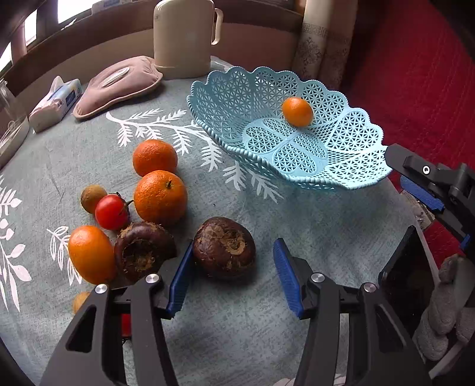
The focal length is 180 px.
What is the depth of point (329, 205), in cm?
15.5
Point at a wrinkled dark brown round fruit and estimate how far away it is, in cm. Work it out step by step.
Pixel: (224, 247)
Endpoints: (192, 248), (255, 248)
Span in pixels = 255 − 192 = 63 px
Physical span ≈ 3.8 cm
Distance from the camera = focal length × physical span / span in pixels = 180 × 3.8 / 63 = 10.9 cm
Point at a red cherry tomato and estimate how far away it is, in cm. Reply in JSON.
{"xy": [110, 213], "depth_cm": 11.1}
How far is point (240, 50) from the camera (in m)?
0.557
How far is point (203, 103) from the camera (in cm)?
16.6
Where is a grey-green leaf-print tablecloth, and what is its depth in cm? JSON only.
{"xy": [267, 214], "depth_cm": 14.6}
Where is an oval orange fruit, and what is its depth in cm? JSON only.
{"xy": [90, 254], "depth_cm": 8.2}
